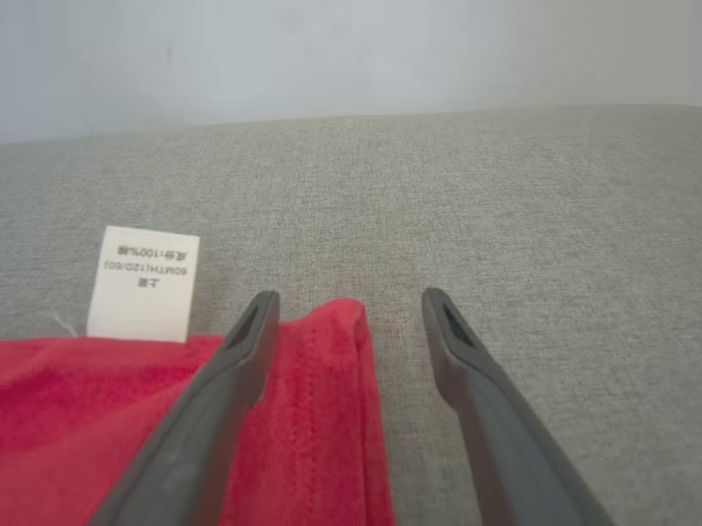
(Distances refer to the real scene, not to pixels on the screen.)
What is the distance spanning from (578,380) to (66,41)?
469 mm

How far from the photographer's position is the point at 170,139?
0.631 ft

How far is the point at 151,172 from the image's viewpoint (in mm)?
169

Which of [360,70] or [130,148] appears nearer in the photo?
[130,148]

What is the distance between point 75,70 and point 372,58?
286 millimetres

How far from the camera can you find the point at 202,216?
0.147 metres

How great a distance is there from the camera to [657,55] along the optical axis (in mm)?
331

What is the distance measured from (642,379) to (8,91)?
552mm

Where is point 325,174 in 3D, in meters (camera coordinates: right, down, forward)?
(-0.011, -0.040, 0.168)

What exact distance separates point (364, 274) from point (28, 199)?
15.5cm

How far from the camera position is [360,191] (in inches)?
6.22

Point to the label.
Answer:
[144, 283]

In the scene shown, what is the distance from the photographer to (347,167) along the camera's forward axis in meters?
0.171

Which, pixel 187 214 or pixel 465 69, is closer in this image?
pixel 187 214

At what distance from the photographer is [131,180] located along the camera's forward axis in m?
0.166

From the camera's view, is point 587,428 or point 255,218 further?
point 255,218

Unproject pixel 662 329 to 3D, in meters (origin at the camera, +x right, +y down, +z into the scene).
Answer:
(0.102, 0.021, 0.109)

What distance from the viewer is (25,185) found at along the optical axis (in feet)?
0.553
